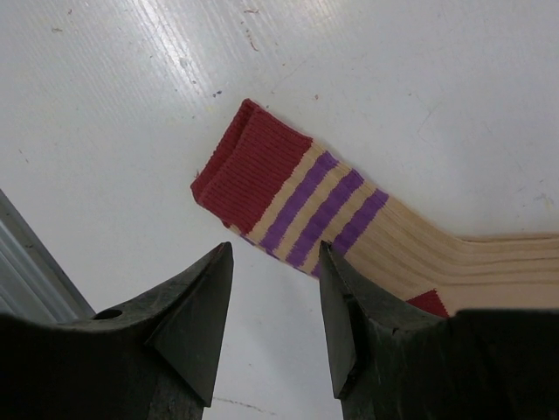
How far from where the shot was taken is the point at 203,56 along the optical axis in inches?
8.39

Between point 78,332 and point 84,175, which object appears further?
point 84,175

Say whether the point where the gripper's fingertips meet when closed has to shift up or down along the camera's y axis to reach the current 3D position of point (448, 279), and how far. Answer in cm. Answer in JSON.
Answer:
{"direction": "down", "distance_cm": 2.9}

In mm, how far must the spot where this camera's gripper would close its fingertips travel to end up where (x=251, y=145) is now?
82

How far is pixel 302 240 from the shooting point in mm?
231

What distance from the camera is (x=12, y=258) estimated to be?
0.885 ft

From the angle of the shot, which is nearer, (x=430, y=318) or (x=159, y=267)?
(x=430, y=318)

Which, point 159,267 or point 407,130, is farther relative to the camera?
point 159,267

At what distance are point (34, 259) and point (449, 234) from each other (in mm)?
308

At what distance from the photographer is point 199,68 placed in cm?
21.5

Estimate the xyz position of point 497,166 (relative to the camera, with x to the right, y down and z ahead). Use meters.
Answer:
(0.135, -0.027, 0.218)

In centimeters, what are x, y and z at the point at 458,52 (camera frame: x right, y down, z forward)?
(10.2, -9.1, 20.0)

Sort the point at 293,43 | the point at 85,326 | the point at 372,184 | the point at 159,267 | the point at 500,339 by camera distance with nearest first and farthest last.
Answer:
the point at 500,339 < the point at 85,326 < the point at 293,43 < the point at 372,184 < the point at 159,267

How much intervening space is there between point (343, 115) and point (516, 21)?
10.9cm

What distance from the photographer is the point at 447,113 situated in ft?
0.69

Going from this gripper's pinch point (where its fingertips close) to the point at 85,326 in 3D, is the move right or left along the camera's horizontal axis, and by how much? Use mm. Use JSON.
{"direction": "left", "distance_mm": 32}

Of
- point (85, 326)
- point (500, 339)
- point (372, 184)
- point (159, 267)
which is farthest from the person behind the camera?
point (159, 267)

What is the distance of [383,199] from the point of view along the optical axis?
218 mm

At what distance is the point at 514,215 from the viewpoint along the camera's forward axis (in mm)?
226

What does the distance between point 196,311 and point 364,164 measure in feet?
0.53

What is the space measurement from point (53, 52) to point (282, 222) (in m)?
0.18

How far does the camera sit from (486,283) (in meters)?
0.23

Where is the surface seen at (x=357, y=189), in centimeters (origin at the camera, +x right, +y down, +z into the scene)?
(4.5, -1.2, 21.5)

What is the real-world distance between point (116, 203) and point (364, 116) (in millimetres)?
184

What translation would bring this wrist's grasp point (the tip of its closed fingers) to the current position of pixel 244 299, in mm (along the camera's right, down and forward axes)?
(-27, 52, 114)

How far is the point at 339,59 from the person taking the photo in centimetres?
20.7

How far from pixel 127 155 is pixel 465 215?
0.768 feet
